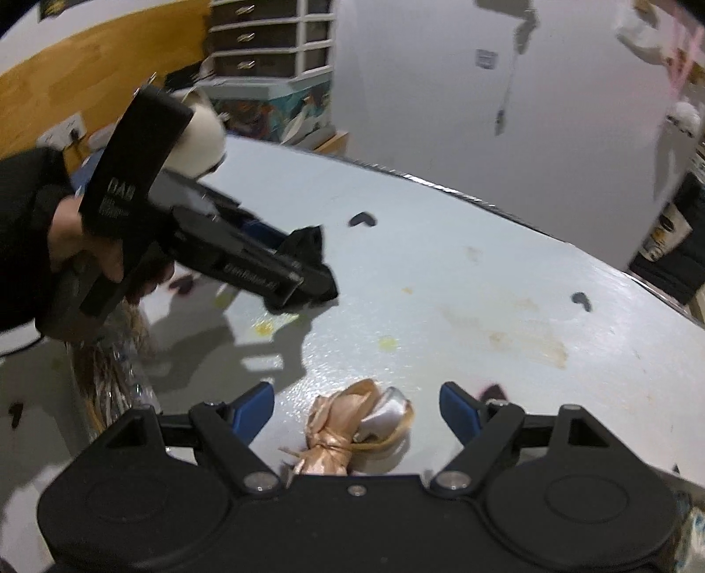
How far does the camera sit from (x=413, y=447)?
0.21 m

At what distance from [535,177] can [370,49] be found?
2.092ft

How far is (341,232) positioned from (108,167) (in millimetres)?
246

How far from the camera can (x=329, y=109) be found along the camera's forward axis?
97.4 centimetres

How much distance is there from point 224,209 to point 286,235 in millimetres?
59

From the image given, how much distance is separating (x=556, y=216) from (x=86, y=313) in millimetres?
1115

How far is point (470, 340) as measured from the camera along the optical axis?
26.2 cm

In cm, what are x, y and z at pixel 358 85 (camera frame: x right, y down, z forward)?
(-0.4, -71.3, 88.7)

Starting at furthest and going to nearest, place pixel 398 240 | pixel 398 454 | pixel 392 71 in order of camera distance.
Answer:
pixel 392 71
pixel 398 240
pixel 398 454

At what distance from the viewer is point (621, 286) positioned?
0.32 meters

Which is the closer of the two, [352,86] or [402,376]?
[402,376]

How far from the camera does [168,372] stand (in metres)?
0.23

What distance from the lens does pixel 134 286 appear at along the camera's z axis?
0.16 m

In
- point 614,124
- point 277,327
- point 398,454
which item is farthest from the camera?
point 614,124

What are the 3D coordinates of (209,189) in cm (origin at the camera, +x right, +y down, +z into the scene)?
(-12.3, -9.6, 23.8)

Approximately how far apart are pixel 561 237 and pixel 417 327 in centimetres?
92.8

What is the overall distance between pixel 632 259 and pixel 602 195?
11.76 inches

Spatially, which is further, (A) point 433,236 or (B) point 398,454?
(A) point 433,236

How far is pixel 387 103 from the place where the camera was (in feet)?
2.94

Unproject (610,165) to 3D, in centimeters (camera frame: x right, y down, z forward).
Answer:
(72.4, -40.4, 67.3)

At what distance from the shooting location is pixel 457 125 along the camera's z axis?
0.85 metres

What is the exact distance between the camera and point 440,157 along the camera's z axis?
948 mm

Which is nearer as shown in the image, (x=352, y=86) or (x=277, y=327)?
(x=277, y=327)
